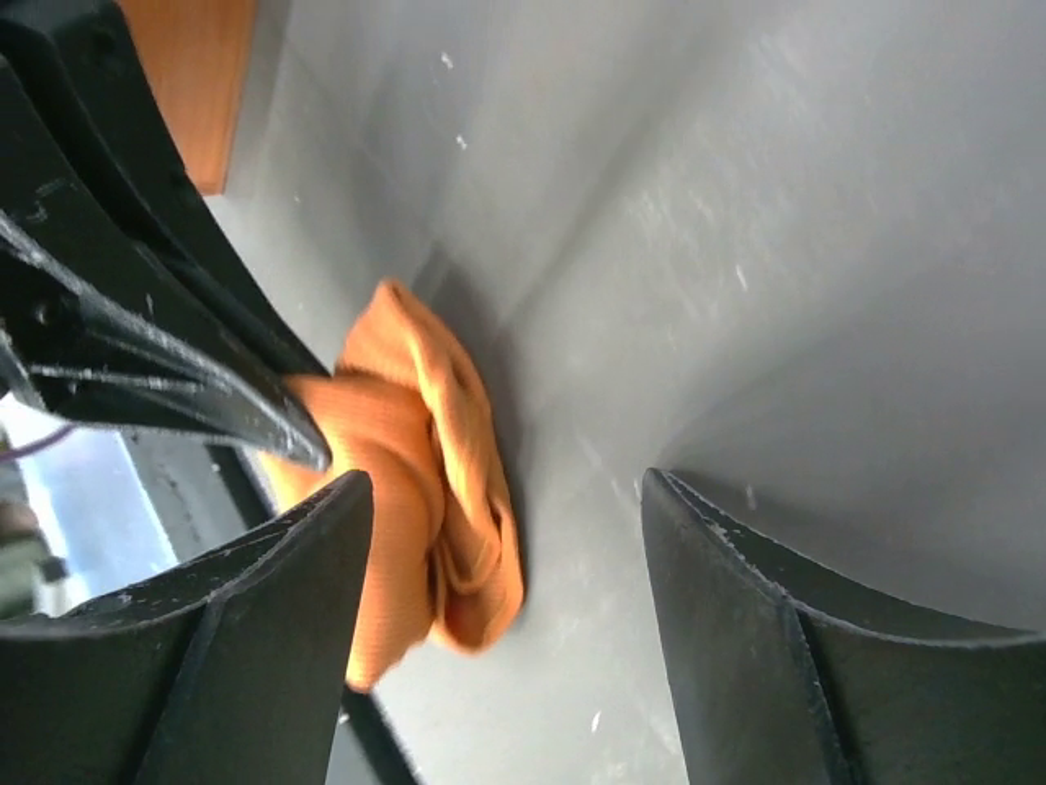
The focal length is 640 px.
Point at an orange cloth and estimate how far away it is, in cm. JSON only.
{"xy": [401, 412], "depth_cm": 17.6}
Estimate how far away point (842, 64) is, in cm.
10.6
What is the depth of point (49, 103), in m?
0.133
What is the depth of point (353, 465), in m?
0.176
